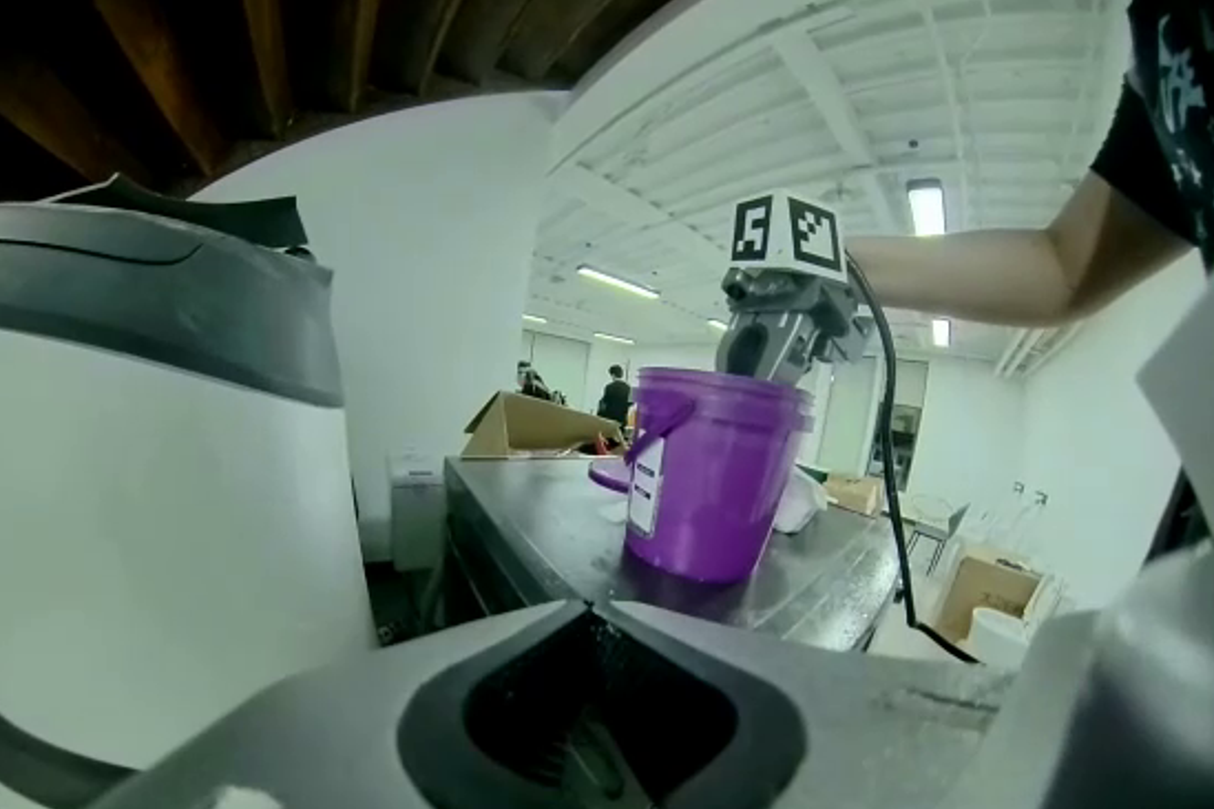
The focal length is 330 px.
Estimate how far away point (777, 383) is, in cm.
21.8
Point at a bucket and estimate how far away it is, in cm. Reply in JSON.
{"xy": [708, 463], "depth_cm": 23.9}
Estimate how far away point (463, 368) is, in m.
1.464
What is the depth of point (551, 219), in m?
2.805
